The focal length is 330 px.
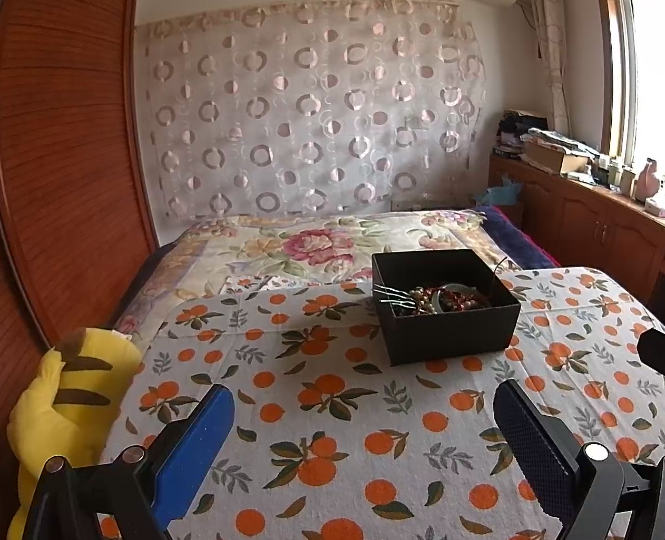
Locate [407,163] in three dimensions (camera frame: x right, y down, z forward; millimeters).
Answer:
(493, -732, 2088)

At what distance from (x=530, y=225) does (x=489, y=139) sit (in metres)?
0.741

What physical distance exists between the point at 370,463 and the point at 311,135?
2040mm

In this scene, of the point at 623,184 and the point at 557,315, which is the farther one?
the point at 623,184

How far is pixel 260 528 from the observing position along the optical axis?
0.161 meters

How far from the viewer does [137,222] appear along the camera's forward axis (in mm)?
1101

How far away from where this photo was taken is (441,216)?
1425 millimetres

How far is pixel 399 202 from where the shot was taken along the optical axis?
2212 millimetres

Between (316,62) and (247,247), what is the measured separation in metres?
1.341

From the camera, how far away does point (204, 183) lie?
6.693 feet

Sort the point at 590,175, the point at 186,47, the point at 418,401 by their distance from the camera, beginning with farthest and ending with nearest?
the point at 186,47 > the point at 590,175 > the point at 418,401

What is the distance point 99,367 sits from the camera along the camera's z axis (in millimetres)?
406

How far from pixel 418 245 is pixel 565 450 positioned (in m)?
1.163

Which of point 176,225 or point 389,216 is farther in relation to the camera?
point 176,225

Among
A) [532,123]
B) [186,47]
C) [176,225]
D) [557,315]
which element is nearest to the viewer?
[557,315]

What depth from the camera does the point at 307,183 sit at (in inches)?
83.24

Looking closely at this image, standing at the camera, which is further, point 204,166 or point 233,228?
point 204,166

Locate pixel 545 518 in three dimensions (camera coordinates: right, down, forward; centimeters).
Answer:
(14.1, 16.8, 13.5)

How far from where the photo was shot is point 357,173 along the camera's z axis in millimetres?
2107

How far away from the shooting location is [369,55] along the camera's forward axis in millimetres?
1740

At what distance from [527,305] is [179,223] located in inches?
89.28

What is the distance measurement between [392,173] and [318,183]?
0.506 m

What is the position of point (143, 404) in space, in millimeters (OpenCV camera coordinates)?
(-189, 126, 259)
